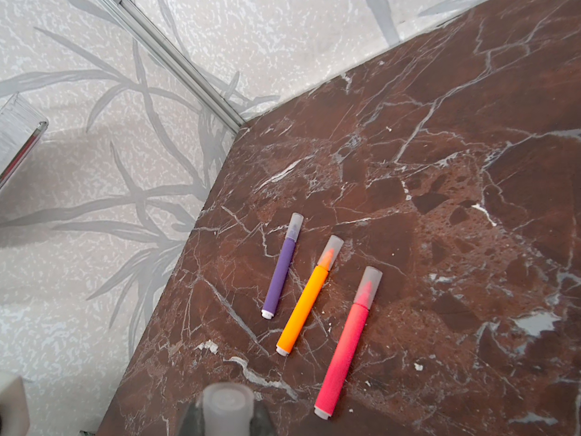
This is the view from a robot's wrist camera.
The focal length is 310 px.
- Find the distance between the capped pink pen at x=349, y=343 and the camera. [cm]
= 29.5
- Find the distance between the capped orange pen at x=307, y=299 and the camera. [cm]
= 35.0
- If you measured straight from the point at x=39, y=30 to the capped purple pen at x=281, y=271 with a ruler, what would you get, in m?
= 0.601
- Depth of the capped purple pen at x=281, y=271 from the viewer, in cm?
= 39.8
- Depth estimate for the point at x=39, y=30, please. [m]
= 0.511
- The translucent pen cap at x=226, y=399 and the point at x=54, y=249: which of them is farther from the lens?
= point at x=54, y=249
